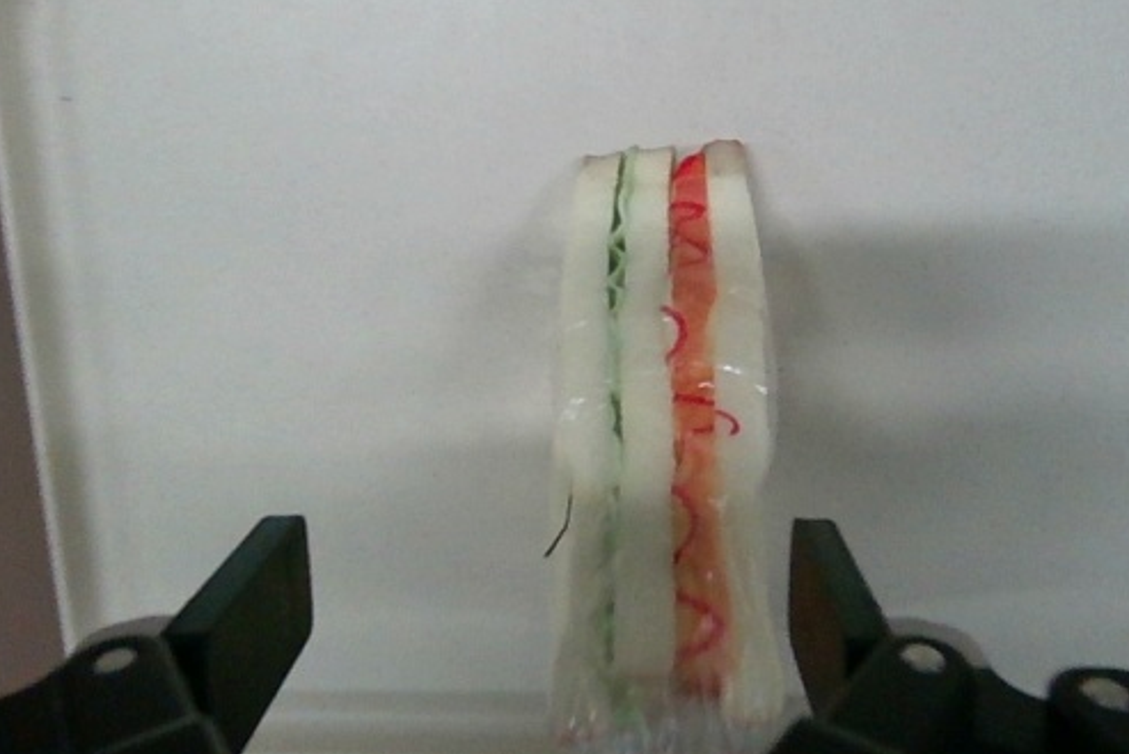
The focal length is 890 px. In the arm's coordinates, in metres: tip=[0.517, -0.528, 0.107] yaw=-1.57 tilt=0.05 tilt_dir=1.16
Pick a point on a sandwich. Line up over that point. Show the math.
Sandwich: pixel (658, 445)
Spot straight below the gripper: (576, 457)
Error right in the picture ≈ 0.019 m
Error up in the picture ≈ 0.003 m
Picture right, in the arm's axes = (cos(yaw), sin(yaw)) = (cos(-1.57), sin(-1.57)) = (0.001, -1.000)
Picture up, in the arm's axes = (-sin(yaw), cos(yaw)) = (1.000, 0.001)
Move = error right · picture right + error up · picture up = 0.019 · (0.001, -1.000) + 0.003 · (1.000, 0.001) = (0.003, -0.019) m
New position = tip + move = (0.517, -0.528) + (0.003, -0.019) = (0.520, -0.547) m
Length of the move = √(0.003² + (-0.019)²) = 0.019 m
Lined up already (within 0.02 m)? 0.019 < 0.02, so yes
